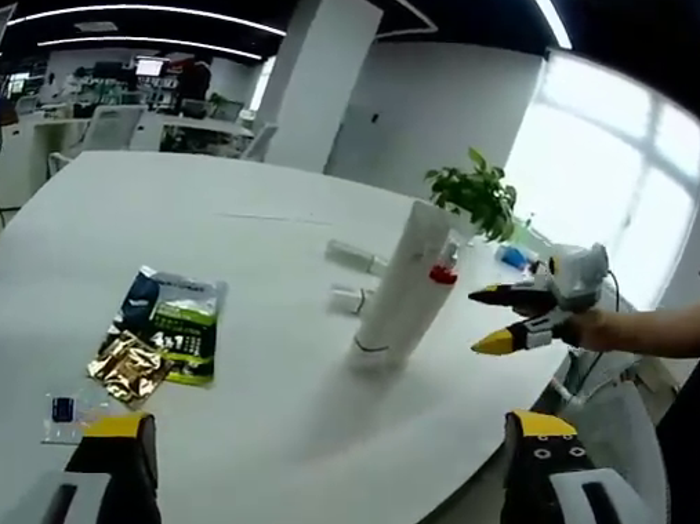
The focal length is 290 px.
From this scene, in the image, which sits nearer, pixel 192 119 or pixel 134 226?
pixel 134 226

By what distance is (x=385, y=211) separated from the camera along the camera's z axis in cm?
108.7

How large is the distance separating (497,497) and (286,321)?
12.73 inches

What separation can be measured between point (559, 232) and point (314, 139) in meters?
2.621

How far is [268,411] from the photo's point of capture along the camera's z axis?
0.729ft

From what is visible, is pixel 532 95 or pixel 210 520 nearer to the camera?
pixel 210 520

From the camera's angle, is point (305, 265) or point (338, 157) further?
point (338, 157)

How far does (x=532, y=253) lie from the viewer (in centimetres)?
152.3

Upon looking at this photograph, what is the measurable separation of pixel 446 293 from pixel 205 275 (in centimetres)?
30.2

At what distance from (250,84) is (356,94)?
311.8cm

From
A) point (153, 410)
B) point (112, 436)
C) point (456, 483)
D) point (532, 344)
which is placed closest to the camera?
point (112, 436)

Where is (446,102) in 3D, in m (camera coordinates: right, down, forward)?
(1.071, -1.753, 2.741)

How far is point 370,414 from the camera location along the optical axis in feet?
0.849

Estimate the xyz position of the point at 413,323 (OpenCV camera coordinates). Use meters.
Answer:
(0.069, 0.066, 0.307)

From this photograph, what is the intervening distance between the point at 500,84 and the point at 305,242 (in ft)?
9.589

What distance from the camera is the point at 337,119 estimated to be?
3041mm

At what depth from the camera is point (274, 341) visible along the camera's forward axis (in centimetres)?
30.2

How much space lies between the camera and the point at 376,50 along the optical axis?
3.489 meters

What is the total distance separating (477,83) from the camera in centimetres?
244.8

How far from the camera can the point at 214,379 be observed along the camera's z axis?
0.228m

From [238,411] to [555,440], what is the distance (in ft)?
0.751

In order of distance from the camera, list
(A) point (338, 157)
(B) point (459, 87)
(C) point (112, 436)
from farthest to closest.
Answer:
(A) point (338, 157) > (B) point (459, 87) > (C) point (112, 436)

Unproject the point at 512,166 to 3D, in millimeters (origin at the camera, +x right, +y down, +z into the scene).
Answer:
(1489, -895, 2274)
